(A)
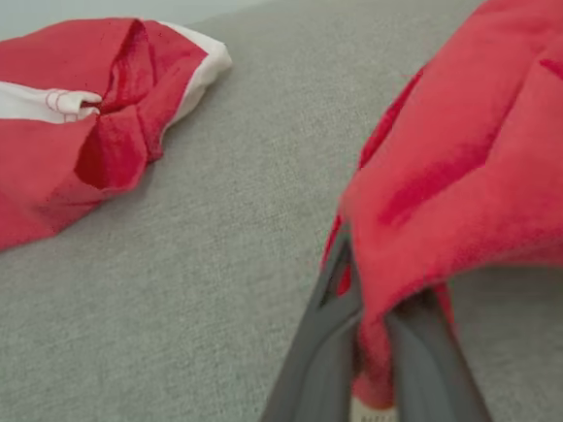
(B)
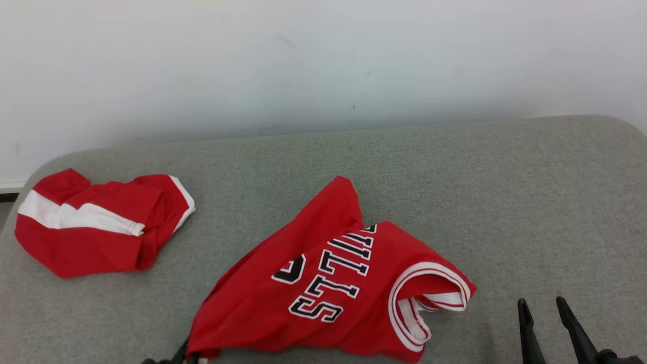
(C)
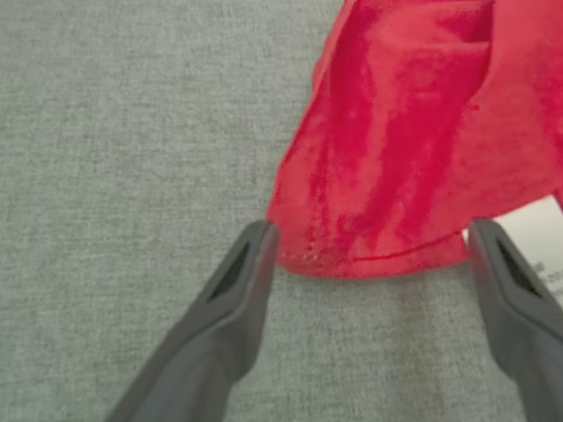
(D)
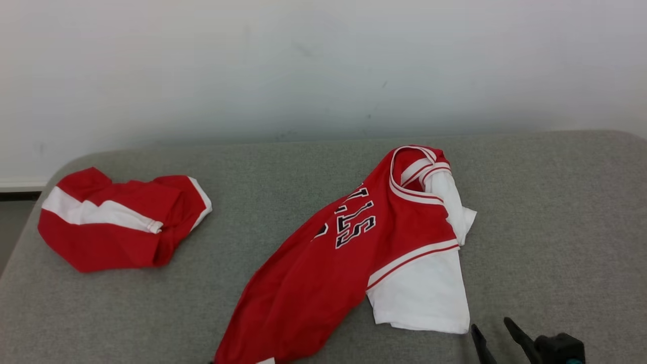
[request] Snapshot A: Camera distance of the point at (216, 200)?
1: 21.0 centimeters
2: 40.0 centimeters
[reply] 1
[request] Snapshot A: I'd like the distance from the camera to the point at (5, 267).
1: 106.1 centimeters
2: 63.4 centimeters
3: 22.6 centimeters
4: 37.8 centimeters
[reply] 3
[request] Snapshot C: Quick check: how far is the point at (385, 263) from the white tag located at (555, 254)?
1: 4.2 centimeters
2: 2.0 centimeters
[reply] 1
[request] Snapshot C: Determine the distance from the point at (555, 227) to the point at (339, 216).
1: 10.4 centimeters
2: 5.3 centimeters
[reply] 2
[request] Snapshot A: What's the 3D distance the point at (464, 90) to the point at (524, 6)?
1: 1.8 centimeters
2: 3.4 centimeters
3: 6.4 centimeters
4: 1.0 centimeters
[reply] 3
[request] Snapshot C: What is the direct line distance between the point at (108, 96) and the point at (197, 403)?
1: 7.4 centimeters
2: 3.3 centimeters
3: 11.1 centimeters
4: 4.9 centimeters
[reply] 3
